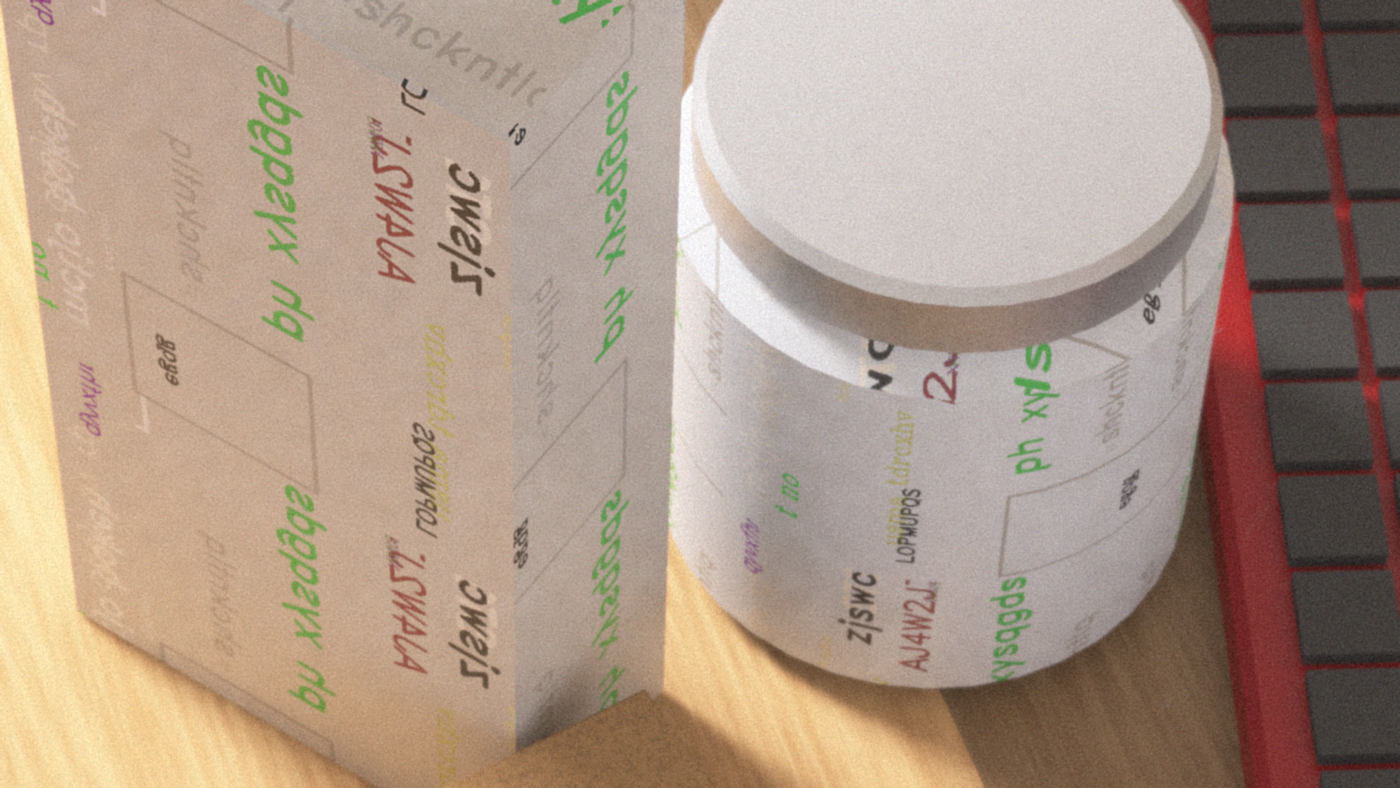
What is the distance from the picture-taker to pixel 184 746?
0.822 meters

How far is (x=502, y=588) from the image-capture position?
75.1cm

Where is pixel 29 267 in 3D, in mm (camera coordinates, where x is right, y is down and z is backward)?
(-114, -22, -880)

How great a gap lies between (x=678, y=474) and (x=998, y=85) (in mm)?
91

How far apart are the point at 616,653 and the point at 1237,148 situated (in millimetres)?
155

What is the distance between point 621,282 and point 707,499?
95mm

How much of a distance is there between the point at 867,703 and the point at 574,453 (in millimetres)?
105

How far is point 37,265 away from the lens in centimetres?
76.5

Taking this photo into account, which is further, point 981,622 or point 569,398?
point 981,622

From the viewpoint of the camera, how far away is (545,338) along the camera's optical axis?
713 mm

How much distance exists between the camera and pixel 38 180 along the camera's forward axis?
748 mm

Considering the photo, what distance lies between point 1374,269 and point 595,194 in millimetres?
206

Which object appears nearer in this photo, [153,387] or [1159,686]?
[153,387]

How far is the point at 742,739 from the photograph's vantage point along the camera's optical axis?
0.825 meters

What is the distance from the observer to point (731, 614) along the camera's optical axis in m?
0.832

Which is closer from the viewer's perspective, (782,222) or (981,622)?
(782,222)

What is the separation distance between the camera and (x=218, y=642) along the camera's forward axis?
0.815 meters

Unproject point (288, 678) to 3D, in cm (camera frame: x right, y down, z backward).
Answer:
(-6.4, 4.4, -80.9)

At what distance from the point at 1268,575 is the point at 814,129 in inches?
4.65

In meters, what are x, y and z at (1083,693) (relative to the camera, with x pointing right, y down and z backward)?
(0.062, 0.048, -0.834)

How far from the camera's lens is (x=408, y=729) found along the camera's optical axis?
79.8cm
